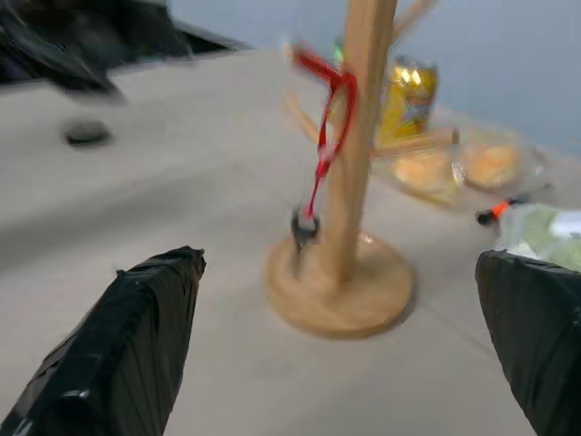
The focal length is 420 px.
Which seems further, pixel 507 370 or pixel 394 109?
pixel 394 109

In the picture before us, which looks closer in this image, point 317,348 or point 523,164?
point 317,348

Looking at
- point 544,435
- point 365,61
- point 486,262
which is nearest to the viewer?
point 544,435

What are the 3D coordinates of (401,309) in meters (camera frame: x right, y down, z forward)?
(0.084, 0.070, 0.311)

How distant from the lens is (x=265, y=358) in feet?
0.924

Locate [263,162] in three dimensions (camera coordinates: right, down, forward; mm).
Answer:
(-33, -67, 504)

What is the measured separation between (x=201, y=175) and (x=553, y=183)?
41.2 cm

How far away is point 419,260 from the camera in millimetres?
371

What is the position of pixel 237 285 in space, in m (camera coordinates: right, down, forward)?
(-0.043, 0.055, 0.336)

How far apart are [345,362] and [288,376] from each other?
0.041 meters

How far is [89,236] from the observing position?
37.3 centimetres

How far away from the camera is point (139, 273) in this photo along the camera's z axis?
78mm

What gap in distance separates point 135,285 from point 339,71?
0.614 feet

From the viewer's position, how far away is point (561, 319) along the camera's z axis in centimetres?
6.7

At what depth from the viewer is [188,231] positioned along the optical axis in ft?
1.266

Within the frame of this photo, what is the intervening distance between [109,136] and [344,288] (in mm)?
378

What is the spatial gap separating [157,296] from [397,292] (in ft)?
0.900

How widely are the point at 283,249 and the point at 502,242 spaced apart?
21.5 cm

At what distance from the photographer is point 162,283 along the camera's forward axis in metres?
0.078

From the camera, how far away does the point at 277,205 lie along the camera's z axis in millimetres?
430

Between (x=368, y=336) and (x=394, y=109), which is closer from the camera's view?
(x=368, y=336)

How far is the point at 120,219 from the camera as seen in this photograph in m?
0.397

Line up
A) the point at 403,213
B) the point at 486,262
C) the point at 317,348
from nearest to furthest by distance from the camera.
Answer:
the point at 486,262
the point at 317,348
the point at 403,213
